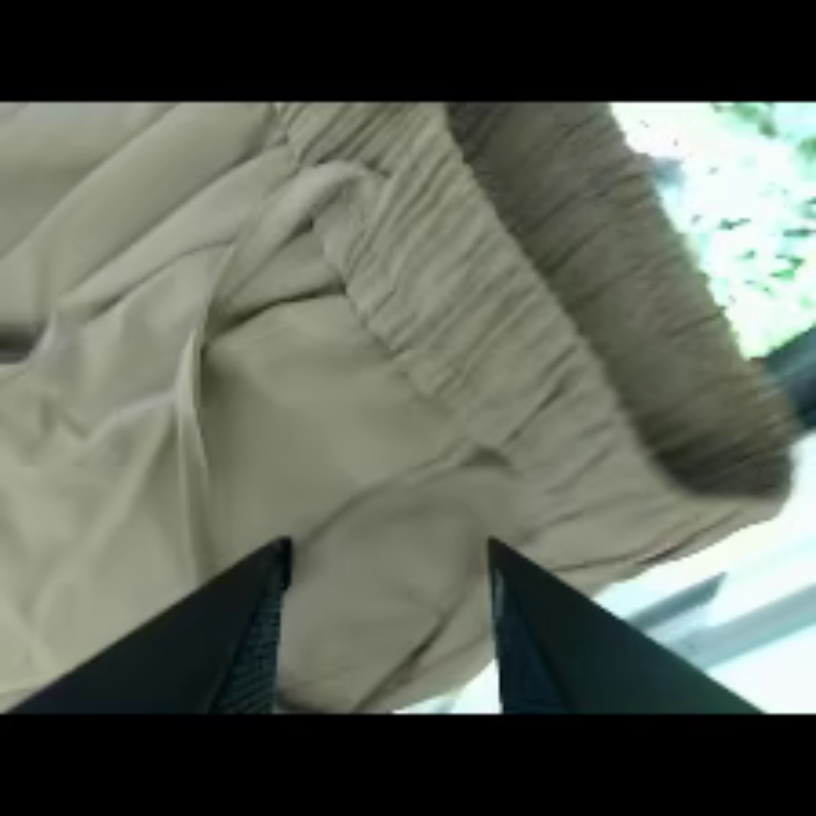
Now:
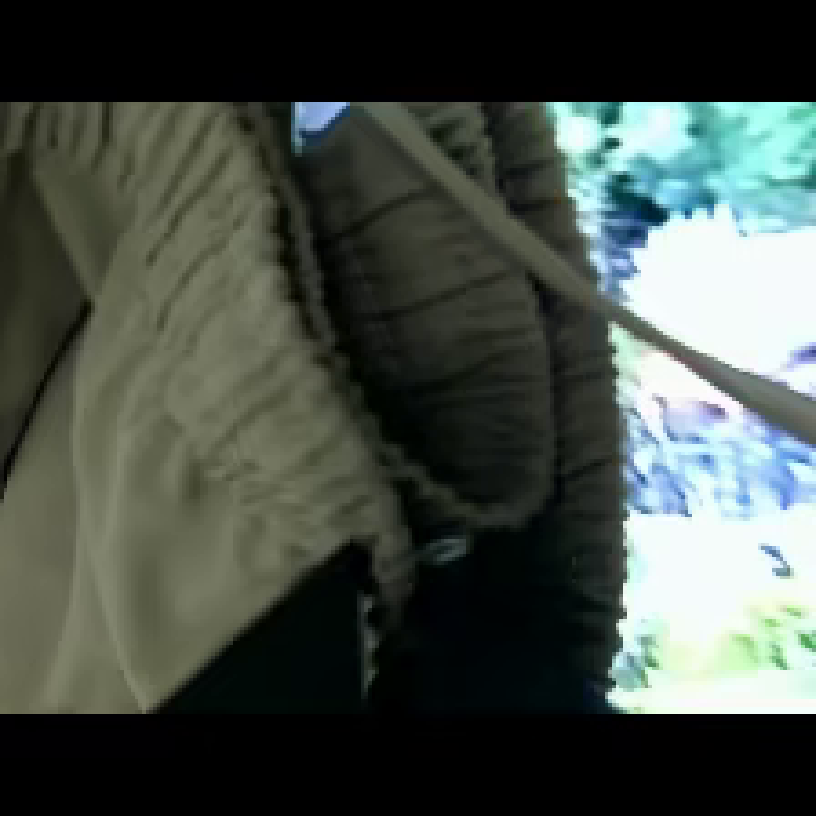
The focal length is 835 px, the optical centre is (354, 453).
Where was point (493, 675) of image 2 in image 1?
on the gripper
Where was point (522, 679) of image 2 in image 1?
on the gripper
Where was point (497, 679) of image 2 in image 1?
on the gripper
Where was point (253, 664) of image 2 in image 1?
on the gripper
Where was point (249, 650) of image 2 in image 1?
on the gripper
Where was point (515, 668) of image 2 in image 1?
on the gripper
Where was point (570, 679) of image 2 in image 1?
on the gripper
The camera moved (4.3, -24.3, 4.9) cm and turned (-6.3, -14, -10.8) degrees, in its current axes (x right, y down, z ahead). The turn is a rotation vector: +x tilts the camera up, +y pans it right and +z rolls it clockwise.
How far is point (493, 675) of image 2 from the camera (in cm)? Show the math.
Match in image 1: it moves with the camera, so can't triangulate
Depth ≈ 10.9 cm
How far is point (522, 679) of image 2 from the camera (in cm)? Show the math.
Match in image 1: it moves with the camera, so can't triangulate
Depth ≈ 10.8 cm
